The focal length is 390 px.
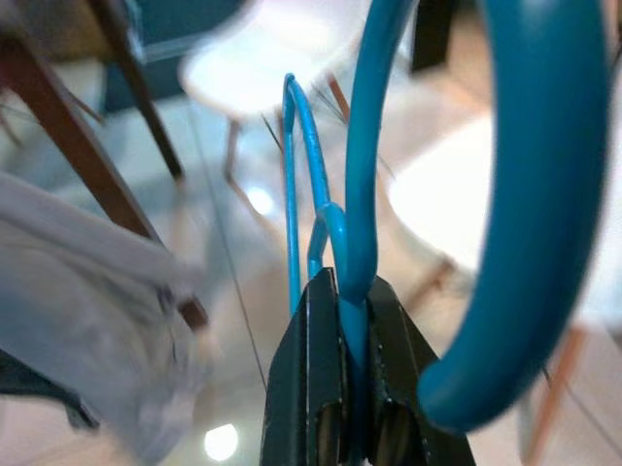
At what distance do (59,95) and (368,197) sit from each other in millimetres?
574

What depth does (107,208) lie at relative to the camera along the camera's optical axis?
0.633 meters

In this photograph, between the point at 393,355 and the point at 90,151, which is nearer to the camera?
the point at 393,355

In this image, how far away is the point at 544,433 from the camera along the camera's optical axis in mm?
613

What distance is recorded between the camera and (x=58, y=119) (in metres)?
0.517

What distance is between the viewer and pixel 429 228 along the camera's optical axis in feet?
1.627

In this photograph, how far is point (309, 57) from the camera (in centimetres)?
86.2

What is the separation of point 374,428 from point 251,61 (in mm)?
939

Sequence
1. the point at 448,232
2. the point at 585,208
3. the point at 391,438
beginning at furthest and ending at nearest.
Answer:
the point at 448,232 → the point at 391,438 → the point at 585,208

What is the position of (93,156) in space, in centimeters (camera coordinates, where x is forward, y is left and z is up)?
(57.9, 32.3, 10.0)

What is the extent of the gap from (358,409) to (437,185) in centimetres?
54.1

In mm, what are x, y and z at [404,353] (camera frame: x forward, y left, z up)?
(67, -16, -22)

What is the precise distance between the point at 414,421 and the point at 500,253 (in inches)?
1.24

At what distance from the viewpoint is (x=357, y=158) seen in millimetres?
70

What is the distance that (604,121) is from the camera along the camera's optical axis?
0.041 m

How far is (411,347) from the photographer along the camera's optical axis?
68 mm

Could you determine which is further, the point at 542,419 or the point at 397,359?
the point at 542,419

